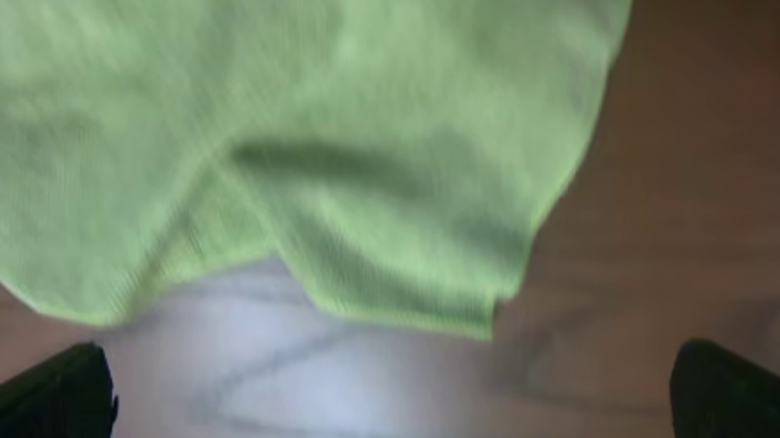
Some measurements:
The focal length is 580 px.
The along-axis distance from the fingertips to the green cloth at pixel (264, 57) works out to 16.4 centimeters.
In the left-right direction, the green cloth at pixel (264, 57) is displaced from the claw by 5.0 centimeters to the left.
